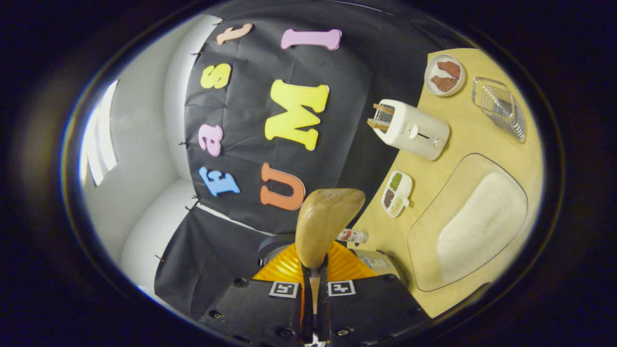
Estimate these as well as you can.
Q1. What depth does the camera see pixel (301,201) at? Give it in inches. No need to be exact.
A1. 36

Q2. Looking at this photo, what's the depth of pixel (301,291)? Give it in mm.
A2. 59

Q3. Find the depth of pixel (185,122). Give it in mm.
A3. 821

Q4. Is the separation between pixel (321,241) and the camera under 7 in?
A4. yes

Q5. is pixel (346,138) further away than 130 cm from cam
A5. no

